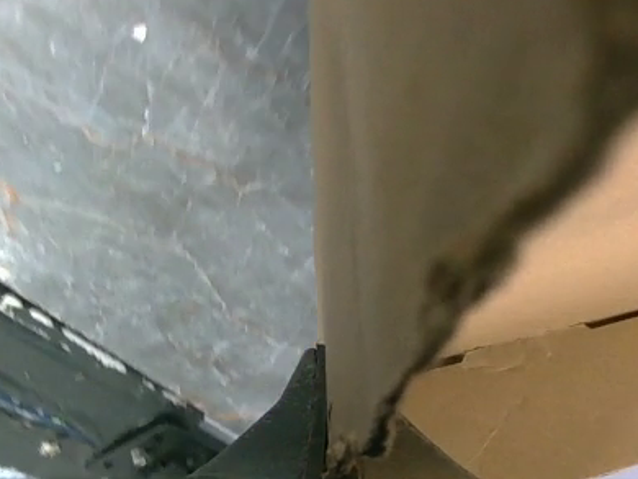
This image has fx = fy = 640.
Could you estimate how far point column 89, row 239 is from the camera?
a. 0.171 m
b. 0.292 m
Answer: b.
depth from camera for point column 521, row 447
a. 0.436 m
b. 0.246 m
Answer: b.
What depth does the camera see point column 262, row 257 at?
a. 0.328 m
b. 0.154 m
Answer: a.
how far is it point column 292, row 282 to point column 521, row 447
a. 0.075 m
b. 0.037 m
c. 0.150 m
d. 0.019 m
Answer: c.
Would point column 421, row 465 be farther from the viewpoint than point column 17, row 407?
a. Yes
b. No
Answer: b.
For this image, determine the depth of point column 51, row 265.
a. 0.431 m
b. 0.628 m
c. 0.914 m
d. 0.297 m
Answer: d.
